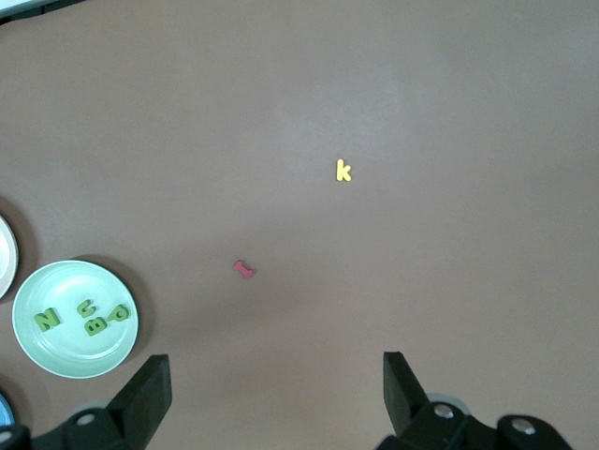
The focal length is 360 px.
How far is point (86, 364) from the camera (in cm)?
60.1
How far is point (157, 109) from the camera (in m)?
0.56
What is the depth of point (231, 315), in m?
0.61
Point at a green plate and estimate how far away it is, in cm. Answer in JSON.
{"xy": [76, 322], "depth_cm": 59.9}
